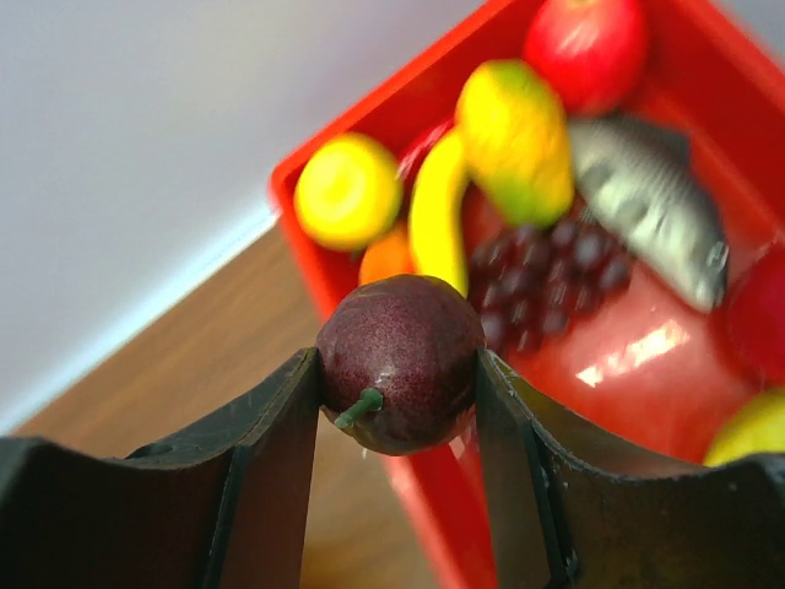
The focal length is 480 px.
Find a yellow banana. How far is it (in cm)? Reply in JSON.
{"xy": [443, 177], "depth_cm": 33.7}
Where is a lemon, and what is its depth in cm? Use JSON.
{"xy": [350, 189], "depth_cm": 32.1}
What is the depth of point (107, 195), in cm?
37.3
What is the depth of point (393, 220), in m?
0.344
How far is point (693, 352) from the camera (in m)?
0.302
